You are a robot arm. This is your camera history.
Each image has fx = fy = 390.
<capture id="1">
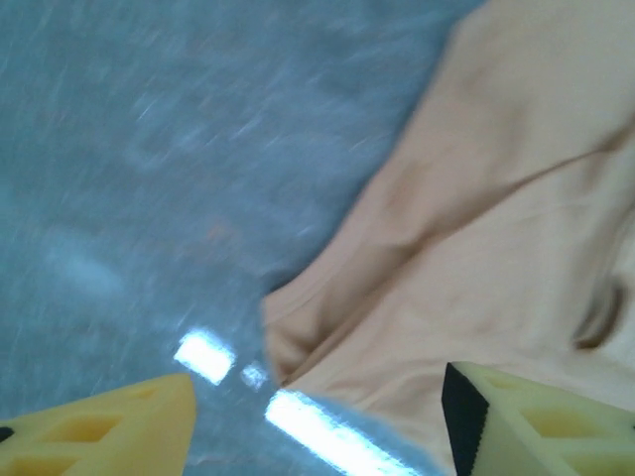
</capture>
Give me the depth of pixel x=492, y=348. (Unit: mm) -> 207
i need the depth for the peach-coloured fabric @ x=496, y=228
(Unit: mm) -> 200
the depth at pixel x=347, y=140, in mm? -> 202
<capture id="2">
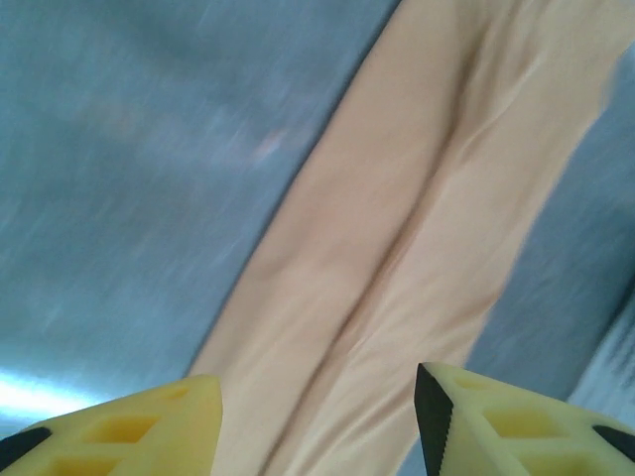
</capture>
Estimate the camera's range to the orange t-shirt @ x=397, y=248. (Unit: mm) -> 273
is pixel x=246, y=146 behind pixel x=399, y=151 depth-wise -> no
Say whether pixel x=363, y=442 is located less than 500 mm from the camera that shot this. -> yes
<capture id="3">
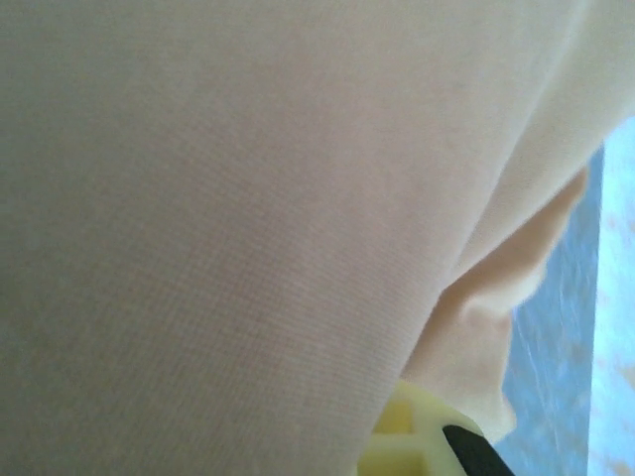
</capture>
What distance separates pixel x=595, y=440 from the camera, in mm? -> 376
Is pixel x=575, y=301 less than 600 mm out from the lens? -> yes
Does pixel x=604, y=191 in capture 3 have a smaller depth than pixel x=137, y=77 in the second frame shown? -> no
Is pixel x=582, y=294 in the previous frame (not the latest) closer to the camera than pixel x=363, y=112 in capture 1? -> no
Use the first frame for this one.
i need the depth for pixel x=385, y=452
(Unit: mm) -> 217
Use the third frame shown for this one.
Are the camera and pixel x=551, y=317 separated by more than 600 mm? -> no
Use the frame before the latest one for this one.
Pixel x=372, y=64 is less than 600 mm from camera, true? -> yes
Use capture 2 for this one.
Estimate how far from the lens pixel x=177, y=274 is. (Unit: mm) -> 207
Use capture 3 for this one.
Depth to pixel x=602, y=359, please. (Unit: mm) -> 317
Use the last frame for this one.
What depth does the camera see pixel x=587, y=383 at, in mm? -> 324
